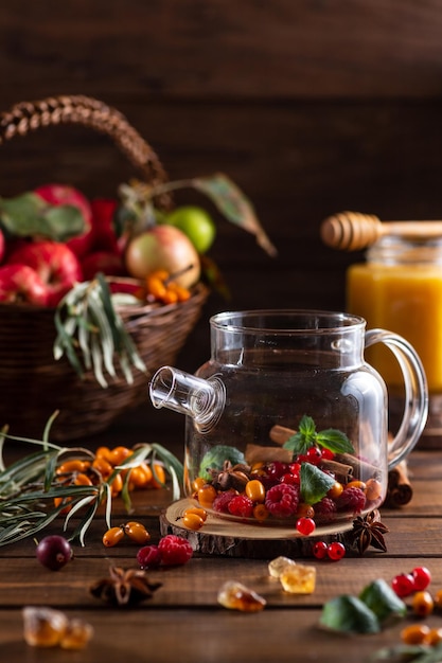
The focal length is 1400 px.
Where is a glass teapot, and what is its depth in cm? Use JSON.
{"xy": [292, 418], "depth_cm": 89.3}
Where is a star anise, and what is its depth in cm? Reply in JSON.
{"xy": [124, 587], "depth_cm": 78.6}
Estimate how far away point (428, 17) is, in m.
1.33
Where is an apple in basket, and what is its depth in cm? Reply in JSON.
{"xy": [47, 267], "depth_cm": 112.2}
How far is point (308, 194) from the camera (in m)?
1.37
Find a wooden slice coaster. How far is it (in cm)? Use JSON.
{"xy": [243, 537], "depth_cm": 85.4}
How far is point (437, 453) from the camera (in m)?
1.13
